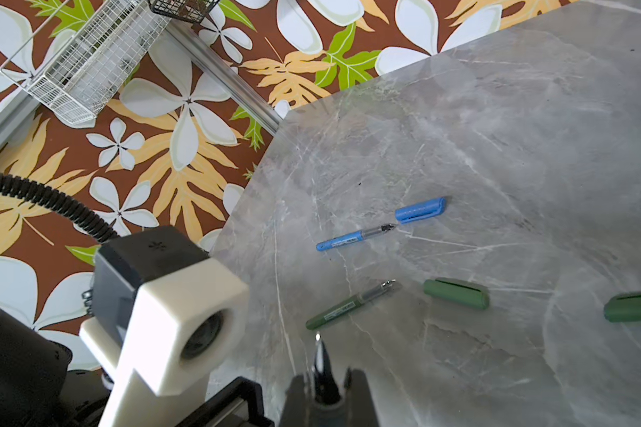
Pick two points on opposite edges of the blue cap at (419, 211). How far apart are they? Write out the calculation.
Real size ≈ 5.8 cm
Opposite edges: (396, 218), (446, 204)
Size in pixels = √((446 − 396)² + (218 − 204)²) = 52 px
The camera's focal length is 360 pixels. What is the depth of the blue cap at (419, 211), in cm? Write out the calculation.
Depth = focal length × real size ÷ size in pixels = 360 × 5.8 ÷ 52 = 40.2 cm
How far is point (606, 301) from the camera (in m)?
0.241
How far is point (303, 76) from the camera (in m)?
0.754
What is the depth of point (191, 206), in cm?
80.8
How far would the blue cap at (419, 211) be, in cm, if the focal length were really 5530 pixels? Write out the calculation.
Depth = focal length × real size ÷ size in pixels = 5530 × 5.8 ÷ 52 = 616.8 cm
